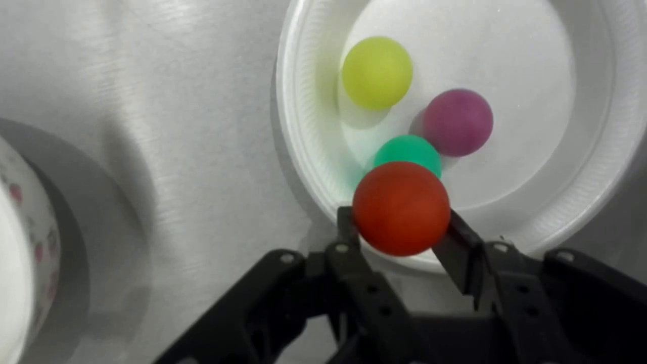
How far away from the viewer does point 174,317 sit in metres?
0.245

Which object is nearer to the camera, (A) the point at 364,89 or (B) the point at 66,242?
(A) the point at 364,89

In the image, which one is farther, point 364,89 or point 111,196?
point 111,196

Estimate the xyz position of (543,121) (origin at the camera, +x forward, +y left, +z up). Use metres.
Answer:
(0.237, -0.139, 0.040)

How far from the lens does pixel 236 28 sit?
21.9 centimetres

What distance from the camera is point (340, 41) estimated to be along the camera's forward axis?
219 mm

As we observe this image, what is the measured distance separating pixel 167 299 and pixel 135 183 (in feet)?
0.257

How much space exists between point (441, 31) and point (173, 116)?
17.0 centimetres

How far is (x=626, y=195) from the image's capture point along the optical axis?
0.254 m

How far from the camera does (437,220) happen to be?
143mm

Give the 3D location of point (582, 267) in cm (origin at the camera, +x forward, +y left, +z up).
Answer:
(11.3, -7.8, -2.6)

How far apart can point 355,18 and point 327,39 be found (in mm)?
24

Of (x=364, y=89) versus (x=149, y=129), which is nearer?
(x=364, y=89)

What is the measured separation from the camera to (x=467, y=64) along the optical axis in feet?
0.753

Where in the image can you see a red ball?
(402, 201)

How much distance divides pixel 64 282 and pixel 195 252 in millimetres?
84

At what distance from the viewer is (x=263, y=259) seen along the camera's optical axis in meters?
0.119

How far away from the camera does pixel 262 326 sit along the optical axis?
0.096 metres
